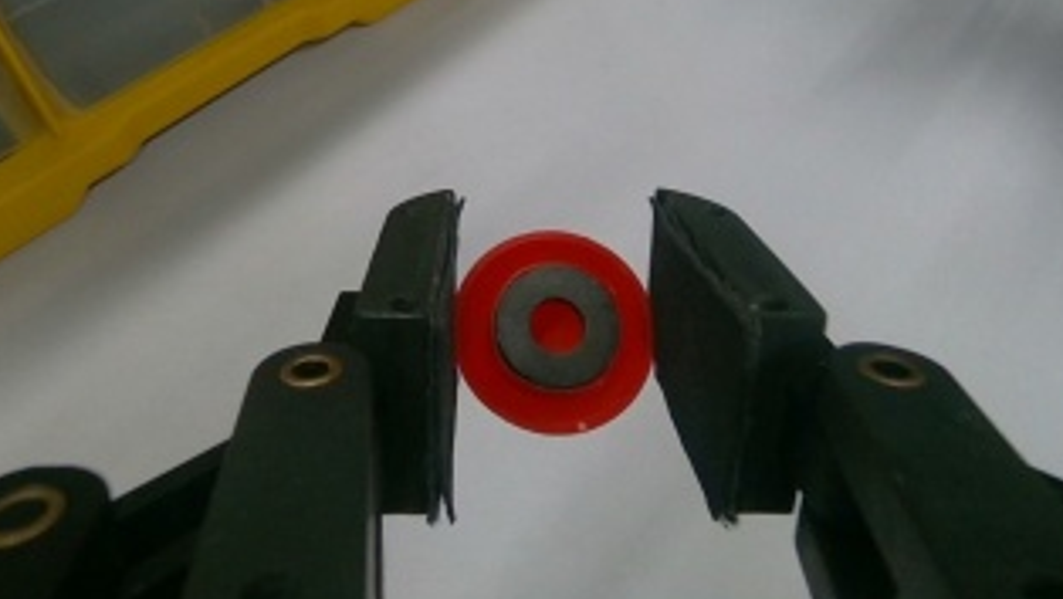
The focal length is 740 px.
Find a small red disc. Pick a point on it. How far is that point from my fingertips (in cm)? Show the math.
Where the fingertips would meet: at (540, 259), depth ≈ 11.4 cm
Small red disc: at (560, 411), depth ≈ 8.8 cm
Ahead = object depth - fingertip depth = 8.8 - 11.4 = -2.6 cm
Right of the fingertips ≈ 0.0 cm
Down from the fingertips ≈ 1.7 cm
Distance = √(ahead² + right² + down²) = √((-2.6)² + 0.0² + 1.7²) = 3.1 cm
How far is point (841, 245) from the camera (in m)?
0.27
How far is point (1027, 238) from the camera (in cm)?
27.2
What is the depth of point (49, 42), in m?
0.23
